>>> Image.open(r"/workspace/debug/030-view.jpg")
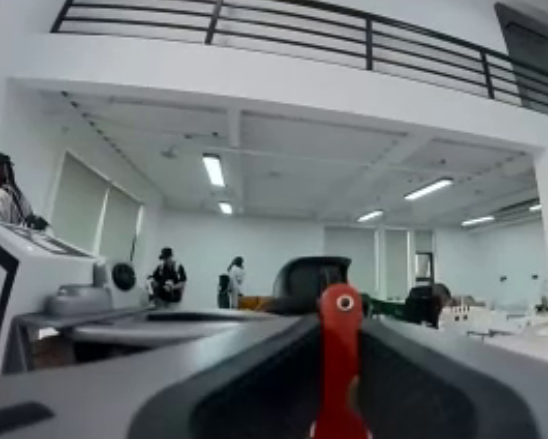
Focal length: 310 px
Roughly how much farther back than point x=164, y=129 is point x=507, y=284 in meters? ~1.99 m
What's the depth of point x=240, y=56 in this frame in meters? ~2.31 m
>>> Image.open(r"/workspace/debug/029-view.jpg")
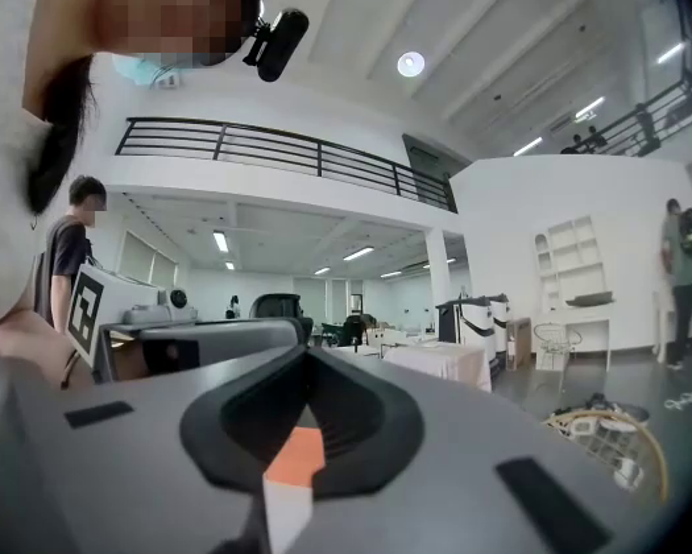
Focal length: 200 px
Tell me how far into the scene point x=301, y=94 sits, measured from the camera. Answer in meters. ~2.66 m
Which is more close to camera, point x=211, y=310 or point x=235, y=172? point x=235, y=172
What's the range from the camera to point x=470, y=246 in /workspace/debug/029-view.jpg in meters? ~3.64 m
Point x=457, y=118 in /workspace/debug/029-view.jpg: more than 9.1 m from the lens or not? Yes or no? no
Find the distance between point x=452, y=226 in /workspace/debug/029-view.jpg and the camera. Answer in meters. ~3.67 m
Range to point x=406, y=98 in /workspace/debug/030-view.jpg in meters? ~2.39 m
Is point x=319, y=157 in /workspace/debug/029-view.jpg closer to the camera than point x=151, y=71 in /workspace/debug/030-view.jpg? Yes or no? no
